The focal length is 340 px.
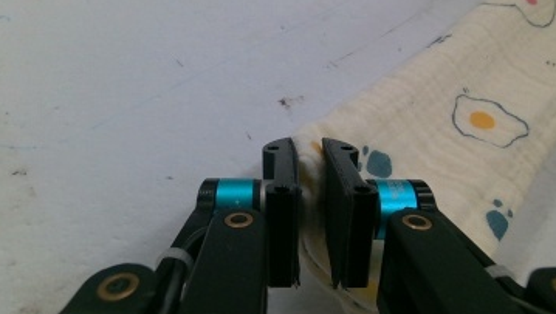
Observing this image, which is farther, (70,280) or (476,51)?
(476,51)

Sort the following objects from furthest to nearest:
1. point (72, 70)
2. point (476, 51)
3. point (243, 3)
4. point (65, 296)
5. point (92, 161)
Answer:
point (243, 3) > point (476, 51) > point (72, 70) > point (92, 161) > point (65, 296)

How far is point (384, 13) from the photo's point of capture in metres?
0.228

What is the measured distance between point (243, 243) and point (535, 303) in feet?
0.163

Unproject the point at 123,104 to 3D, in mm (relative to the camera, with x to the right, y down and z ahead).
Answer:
(-71, -24, 152)

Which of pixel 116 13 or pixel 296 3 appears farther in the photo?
pixel 296 3

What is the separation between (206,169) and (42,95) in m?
0.084

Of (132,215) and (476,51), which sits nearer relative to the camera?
(132,215)

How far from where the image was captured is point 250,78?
0.173 metres

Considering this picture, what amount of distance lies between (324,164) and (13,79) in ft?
0.490

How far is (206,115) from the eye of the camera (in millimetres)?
155

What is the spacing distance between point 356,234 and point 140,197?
0.088m

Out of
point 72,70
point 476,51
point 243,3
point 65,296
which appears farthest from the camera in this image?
point 243,3

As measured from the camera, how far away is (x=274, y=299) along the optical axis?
11.5cm

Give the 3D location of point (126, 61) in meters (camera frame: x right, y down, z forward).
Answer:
(-0.077, -0.049, 0.167)

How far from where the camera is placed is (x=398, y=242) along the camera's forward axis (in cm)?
6.7

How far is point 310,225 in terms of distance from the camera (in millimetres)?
98

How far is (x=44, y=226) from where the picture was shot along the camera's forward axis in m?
0.117

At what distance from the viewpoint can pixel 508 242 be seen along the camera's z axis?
134 millimetres

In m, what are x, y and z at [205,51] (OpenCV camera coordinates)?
(-0.039, -0.057, 0.179)

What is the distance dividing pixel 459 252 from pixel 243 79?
0.133 metres

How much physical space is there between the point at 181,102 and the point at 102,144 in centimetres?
3.9

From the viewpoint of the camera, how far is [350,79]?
0.602ft
